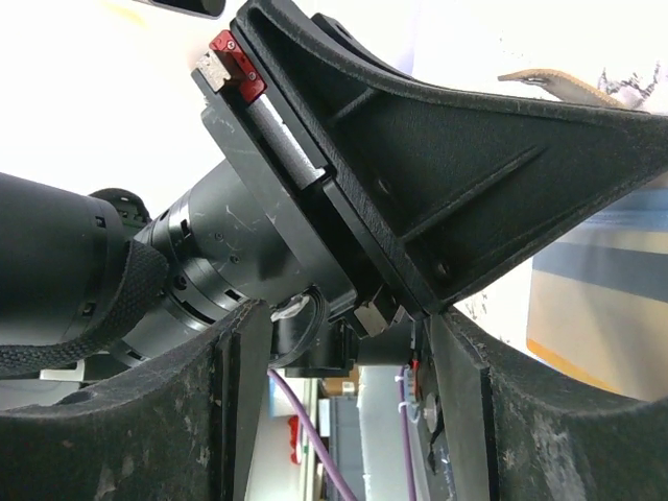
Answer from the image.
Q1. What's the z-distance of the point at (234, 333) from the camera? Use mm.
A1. Around 113 mm

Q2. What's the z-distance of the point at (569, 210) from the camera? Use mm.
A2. Around 122 mm

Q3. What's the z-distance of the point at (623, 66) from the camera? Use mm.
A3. Around 151 mm

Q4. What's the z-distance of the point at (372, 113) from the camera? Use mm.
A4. Around 129 mm

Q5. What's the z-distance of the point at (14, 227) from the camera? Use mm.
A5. Around 132 mm

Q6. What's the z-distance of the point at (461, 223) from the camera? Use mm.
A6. Around 130 mm

